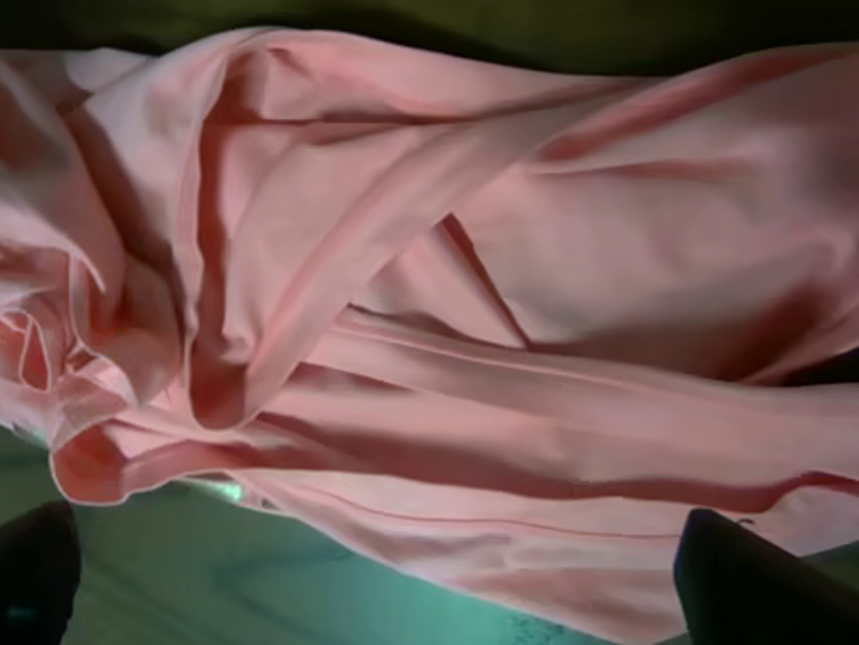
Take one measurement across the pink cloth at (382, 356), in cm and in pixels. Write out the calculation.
Physical size ≈ 18.2 cm
Edge pixels: (380, 560), (387, 46)
Apparent size = sqrt((387 - 380)^2 + (560 - 46)^2) = 514 px
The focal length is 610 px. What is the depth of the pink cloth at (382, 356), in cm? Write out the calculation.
Depth = focal length * physical size / apparent size = 610 * 18.2 / 514 = 21.6 cm
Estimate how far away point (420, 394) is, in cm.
20.9
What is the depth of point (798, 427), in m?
0.15
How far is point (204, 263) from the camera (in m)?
0.23
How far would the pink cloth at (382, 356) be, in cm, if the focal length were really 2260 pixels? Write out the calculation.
Depth = focal length * physical size / apparent size = 2260 * 18.2 / 514 = 80.0 cm
